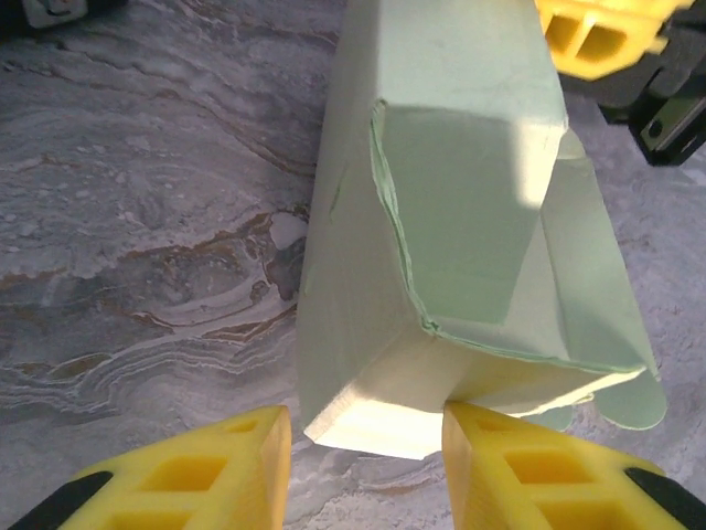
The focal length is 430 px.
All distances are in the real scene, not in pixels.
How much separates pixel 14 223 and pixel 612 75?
7.96 inches

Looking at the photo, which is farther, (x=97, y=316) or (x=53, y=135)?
(x=53, y=135)

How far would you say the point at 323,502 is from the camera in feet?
0.476

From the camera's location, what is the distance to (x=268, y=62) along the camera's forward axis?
242 mm

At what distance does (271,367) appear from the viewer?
161 mm

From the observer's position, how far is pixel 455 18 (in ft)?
0.324

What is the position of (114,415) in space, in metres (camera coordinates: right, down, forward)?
(-0.078, 0.048, 0.136)

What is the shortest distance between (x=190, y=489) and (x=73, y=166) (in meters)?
0.153

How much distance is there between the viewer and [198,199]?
0.184 metres

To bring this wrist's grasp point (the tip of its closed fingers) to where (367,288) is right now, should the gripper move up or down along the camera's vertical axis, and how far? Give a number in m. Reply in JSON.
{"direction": "up", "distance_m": 0.030}

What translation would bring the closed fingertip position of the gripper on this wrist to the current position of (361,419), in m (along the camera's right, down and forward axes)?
(-0.001, 0.003, 0.015)

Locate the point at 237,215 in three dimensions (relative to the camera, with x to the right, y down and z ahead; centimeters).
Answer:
(-5.2, -2.2, 18.7)

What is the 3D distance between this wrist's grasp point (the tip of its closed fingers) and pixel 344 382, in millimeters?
11

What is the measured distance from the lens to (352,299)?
0.096m

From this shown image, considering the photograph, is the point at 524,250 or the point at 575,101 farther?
the point at 575,101

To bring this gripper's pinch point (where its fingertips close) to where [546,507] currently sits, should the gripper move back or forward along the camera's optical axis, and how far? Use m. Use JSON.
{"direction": "back", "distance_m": 0.036}

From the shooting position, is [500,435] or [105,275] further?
[105,275]

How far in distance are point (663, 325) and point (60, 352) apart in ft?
0.979

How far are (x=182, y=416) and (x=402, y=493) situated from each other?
82 mm

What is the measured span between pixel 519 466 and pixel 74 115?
210 millimetres

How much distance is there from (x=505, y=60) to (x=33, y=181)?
171mm

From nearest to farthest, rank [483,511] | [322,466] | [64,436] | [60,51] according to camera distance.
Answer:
[483,511] < [64,436] < [322,466] < [60,51]

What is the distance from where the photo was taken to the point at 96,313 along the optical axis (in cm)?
14.9

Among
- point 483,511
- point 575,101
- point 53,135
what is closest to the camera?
point 483,511

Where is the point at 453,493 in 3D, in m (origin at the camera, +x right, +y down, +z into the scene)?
(0.019, 0.044, 0.084)

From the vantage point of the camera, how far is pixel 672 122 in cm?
14.2

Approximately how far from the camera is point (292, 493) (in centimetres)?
14.3
